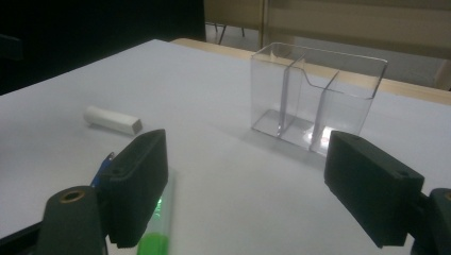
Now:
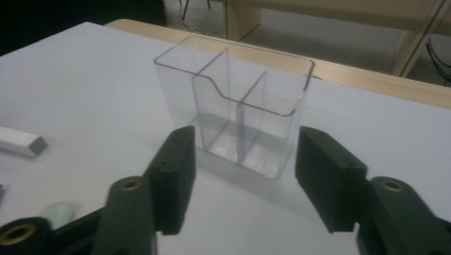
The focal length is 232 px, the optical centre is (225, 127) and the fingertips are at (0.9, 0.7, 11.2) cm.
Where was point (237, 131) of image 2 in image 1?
[316, 117]
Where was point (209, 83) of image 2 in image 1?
[300, 73]
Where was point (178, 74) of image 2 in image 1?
[271, 68]
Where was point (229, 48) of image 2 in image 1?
[307, 53]
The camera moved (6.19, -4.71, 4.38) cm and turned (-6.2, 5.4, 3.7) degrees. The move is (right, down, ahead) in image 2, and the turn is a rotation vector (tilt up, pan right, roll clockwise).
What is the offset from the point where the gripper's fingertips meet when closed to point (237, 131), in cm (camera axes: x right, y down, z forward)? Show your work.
Same point in image 1: (316, 117)
Lens distortion: small
Corrected for the turn = (316, 117) rotated by (6.2, -5.4, -3.7) degrees = (291, 87)
Shift in x = 291 - 237 = 54 px
Pixels from centre = 291 - 225 = 66 px
Depth = (focal length * move right - pixels from centre * move ahead) / shift = (232 * 6.19 - 66 * 4.38) / 54 = (1436.08 - 289.08) / 54 = 1147 / 54 = 21.2 cm
Right of the camera = (x - centre x) * depth / focal length = (237 - 225) * 21.2 / 232 = 1.1 cm
Down from the camera = (y - centre y) * depth / focal length = (131 - 127) * 21.2 / 232 = 0.4 cm
Offset = (right, down, depth) - fingertips = (1.1, 0.4, 21.2) - (0.9, 0.7, 11.2) = (0.2, -0.3, 10.0) cm
If I closed now, would that point be between the fingertips? no
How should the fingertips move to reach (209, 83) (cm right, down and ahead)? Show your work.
Same point in image 1: (300, 73)
Lens distortion: small
Corrected for the turn = (300, 73) rotated by (6.2, -5.4, -3.7) degrees = (274, 43)
Shift in x = 274 - 209 = 65 px
Pixels from centre = 274 - 225 = 49 px
Depth = (focal length * move right - pixels from centre * move ahead) / shift = (232 * 6.19 - 49 * 4.38) / 65 = (1436.08 - 214.62) / 65 = 1221.46 / 65 = 18.8 cm
Right of the camera = (x - centre x) * depth / focal length = (209 - 225) * 18.8 / 232 = -1.3 cm
Down from the camera = (y - centre y) * depth / focal length = (83 - 127) * 18.8 / 232 = -3.6 cm
Offset = (right, down, depth) - fingertips = (-1.3, -3.6, 18.8) - (0.9, 0.7, 11.2) = (-2.2, -4.3, 7.6) cm
If I closed now, would that point be between the fingertips? no
